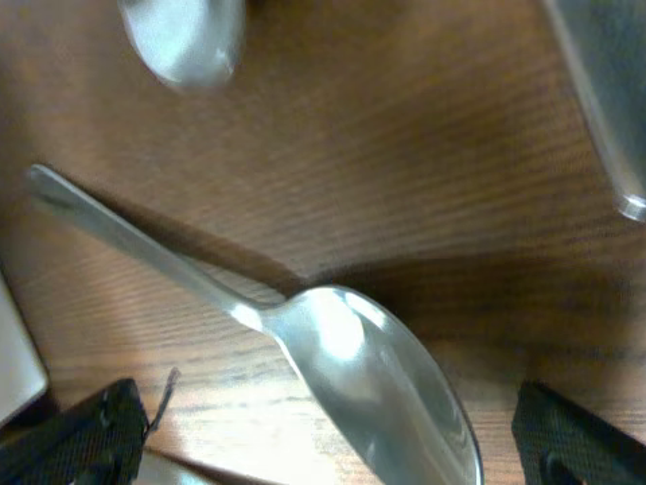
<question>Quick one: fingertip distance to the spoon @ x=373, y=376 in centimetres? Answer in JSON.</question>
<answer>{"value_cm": 1.8}</answer>
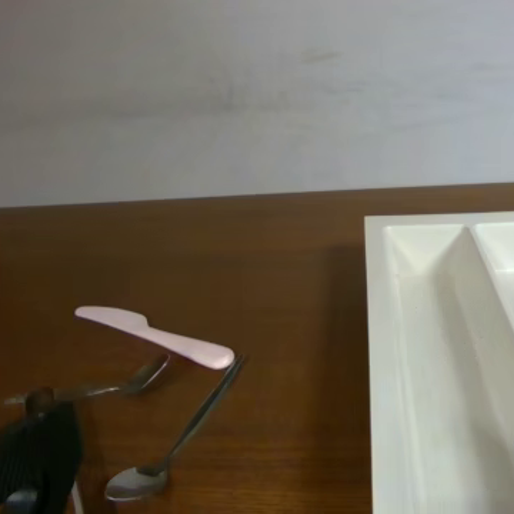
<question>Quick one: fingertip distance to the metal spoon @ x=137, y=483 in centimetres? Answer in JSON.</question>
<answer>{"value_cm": 21.9}</answer>
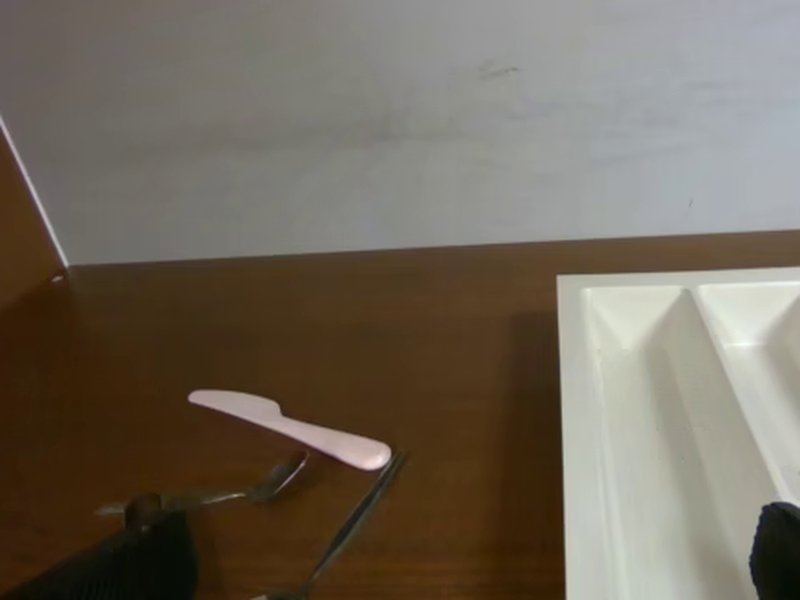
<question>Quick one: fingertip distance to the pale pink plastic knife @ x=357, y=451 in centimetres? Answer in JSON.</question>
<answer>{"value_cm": 27.8}</answer>
